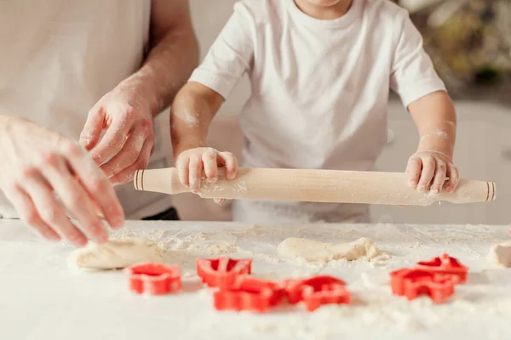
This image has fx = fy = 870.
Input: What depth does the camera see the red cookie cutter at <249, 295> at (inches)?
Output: Maybe 33.7 inches.
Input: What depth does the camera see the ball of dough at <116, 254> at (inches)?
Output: Maybe 37.1 inches.
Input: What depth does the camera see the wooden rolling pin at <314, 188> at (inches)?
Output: Maybe 39.2 inches.
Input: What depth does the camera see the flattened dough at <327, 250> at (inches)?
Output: Maybe 39.2 inches.
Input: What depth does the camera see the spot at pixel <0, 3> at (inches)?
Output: Maybe 44.8 inches.
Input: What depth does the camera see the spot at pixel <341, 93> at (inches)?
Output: Maybe 49.7 inches.
